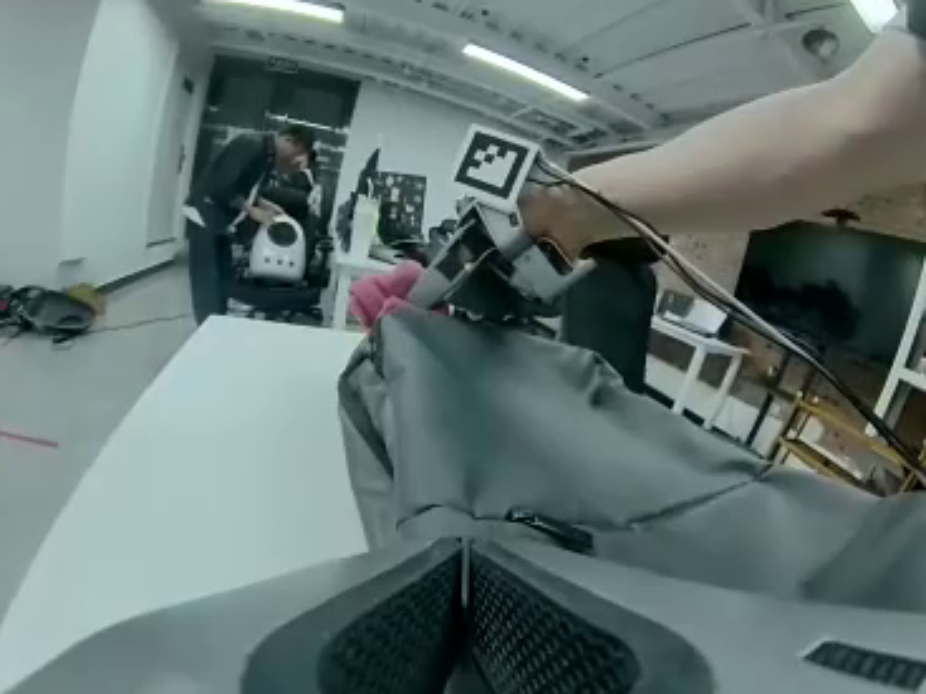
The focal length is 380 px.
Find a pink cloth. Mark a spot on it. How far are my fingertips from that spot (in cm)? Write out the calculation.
Where the fingertips would meet: pixel (488, 531), depth ≈ 11.0 cm
Pink cloth: pixel (377, 296), depth ≈ 36.4 cm
Ahead = object depth - fingertip depth = 36.4 - 11.0 = 25.4 cm
Right of the fingertips ≈ -9.0 cm
Down from the fingertips ≈ -11.1 cm
Distance = √(ahead² + right² + down²) = √(25.4² + (-9.0)² + (-11.1)²) = 29.1 cm
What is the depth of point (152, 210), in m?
3.103
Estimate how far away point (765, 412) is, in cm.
223.1
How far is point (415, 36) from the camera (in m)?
3.184
